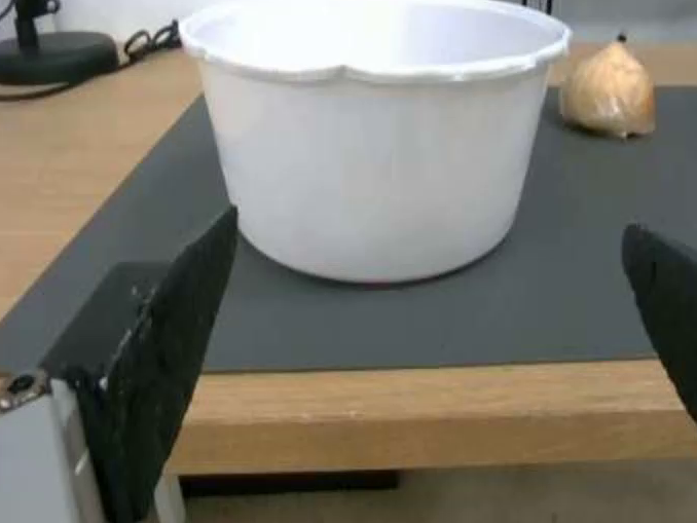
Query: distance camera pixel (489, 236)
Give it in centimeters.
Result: 27.6 cm
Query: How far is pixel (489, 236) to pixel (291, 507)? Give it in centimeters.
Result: 93.7 cm
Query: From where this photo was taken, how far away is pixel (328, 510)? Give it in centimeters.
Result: 108.6 cm
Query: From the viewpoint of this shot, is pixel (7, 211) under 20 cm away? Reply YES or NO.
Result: NO
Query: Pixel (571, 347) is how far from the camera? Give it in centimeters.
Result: 22.6 cm
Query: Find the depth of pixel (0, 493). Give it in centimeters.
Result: 6.6 cm
